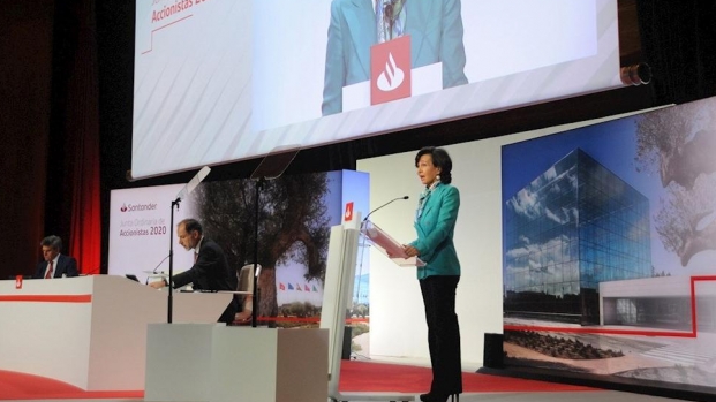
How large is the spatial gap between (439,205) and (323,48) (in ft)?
8.76

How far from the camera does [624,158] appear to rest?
5418 millimetres

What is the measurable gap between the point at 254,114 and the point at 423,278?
11.2 ft

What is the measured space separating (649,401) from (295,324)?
12.7 ft

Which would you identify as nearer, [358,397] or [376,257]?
[358,397]

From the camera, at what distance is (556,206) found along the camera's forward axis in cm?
601

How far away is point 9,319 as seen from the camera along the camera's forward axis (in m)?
5.63

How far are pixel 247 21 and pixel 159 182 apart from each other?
3451 millimetres

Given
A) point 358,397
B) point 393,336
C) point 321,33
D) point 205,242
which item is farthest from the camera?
point 393,336

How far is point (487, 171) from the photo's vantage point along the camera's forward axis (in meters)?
6.98

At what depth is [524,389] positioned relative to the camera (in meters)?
5.10

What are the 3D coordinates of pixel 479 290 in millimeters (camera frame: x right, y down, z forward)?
(1031, 766, 6928)

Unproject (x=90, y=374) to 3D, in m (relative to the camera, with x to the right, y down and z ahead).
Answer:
(-1.56, 1.01, 4.68)

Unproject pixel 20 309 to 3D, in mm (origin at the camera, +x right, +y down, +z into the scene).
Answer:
(-2331, 748, 5531)

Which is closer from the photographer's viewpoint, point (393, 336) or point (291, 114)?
point (291, 114)

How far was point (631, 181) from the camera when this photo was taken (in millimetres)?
5342

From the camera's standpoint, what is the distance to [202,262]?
527 cm

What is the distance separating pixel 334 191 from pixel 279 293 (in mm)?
1156

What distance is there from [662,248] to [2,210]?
27.2 feet

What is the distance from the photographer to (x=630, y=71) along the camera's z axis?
4.35 metres

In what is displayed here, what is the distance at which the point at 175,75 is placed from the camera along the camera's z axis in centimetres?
798

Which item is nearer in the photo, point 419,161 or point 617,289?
point 419,161

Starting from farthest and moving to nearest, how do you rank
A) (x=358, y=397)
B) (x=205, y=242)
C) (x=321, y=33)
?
(x=321, y=33) → (x=205, y=242) → (x=358, y=397)
